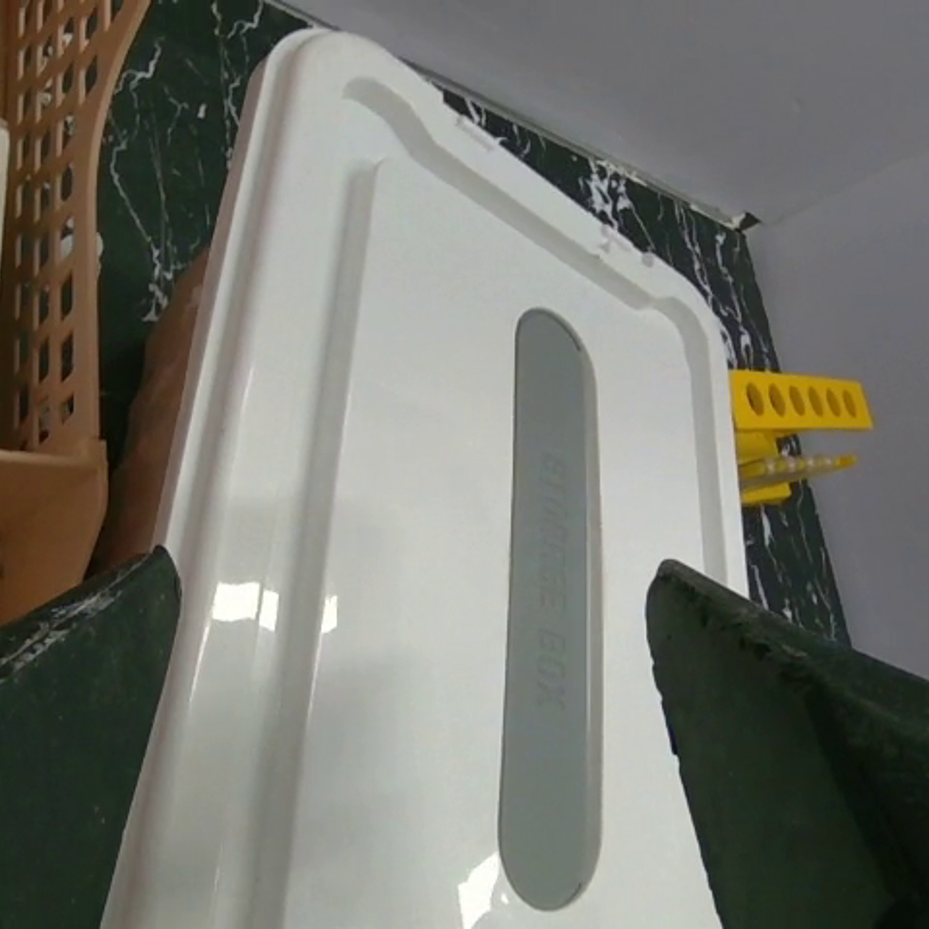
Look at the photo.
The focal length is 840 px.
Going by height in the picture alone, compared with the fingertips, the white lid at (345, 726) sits lower.
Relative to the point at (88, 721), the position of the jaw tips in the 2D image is higher.
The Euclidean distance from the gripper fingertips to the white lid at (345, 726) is 6 cm.
